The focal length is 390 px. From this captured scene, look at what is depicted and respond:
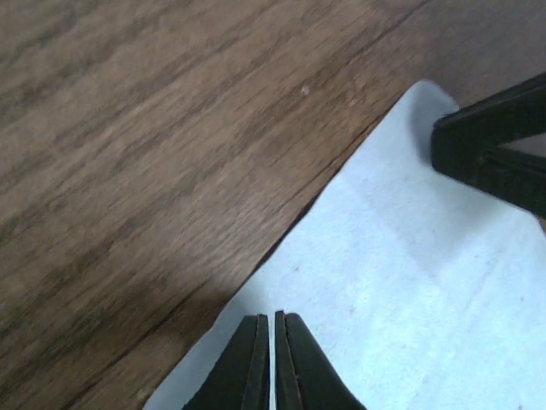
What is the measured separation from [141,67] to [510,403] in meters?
0.17

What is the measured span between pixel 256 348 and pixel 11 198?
0.205 ft

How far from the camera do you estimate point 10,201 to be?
0.08m

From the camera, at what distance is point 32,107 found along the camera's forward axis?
87mm

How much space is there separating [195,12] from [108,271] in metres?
0.07

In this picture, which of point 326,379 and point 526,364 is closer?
point 326,379

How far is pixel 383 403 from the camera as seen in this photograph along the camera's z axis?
0.391 feet

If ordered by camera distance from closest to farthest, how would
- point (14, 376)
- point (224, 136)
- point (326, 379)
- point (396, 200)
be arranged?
1. point (326, 379)
2. point (14, 376)
3. point (224, 136)
4. point (396, 200)

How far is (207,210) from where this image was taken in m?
0.10

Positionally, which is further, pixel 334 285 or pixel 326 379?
pixel 334 285

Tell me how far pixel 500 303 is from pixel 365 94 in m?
0.09

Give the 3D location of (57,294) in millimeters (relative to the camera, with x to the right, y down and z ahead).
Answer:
(-48, 20, 87)

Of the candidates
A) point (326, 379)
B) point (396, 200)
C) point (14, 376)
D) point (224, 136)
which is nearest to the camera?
point (326, 379)

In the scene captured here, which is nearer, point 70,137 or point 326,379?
point 326,379

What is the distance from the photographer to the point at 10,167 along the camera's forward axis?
0.08 m

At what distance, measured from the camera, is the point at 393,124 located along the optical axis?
12.8 cm

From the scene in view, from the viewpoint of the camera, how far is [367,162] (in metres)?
0.12

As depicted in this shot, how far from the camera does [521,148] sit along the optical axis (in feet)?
0.50

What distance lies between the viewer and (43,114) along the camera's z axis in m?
0.09

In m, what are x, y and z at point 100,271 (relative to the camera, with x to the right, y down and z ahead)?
(-0.040, 0.016, 0.090)

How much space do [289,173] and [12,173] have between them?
6.8cm

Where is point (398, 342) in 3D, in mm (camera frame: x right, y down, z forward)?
(39, 43, 123)

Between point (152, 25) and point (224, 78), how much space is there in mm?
22
